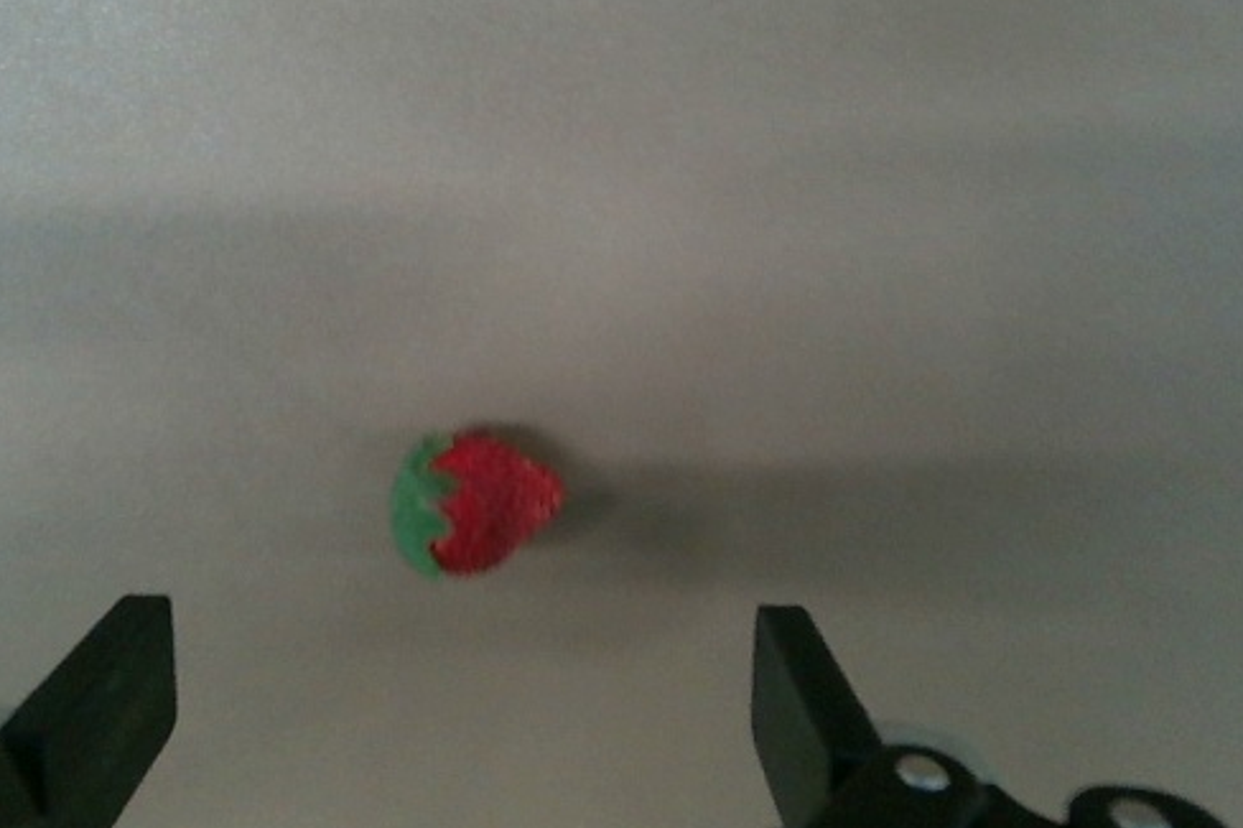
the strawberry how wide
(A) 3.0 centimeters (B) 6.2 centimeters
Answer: A
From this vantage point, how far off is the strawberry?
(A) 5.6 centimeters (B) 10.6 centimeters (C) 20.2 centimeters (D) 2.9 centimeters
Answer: C
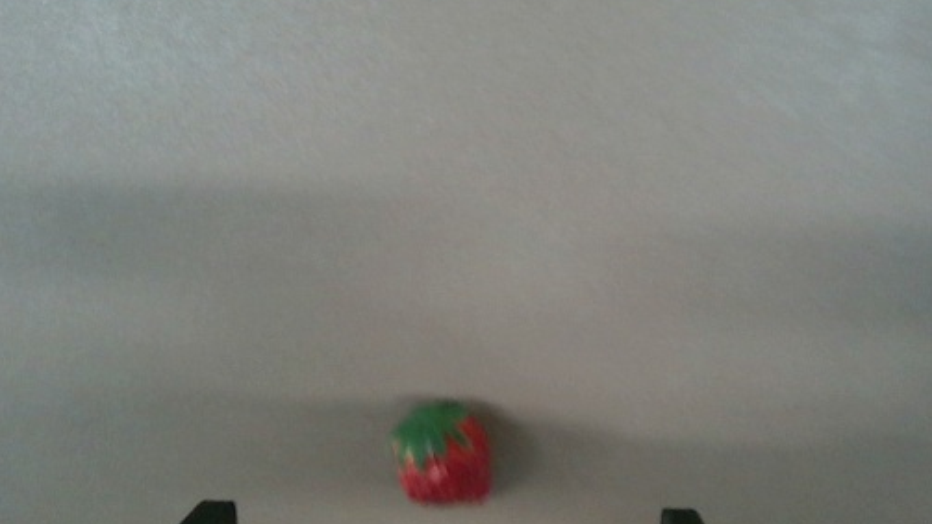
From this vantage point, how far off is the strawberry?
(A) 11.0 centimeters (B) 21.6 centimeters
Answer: B
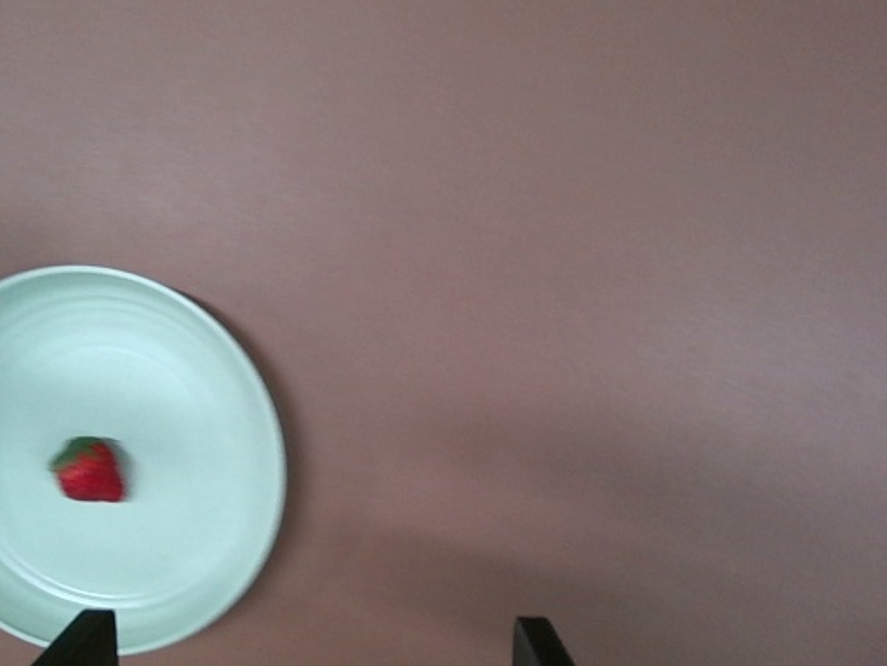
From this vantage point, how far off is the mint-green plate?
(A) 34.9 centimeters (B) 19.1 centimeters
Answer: A
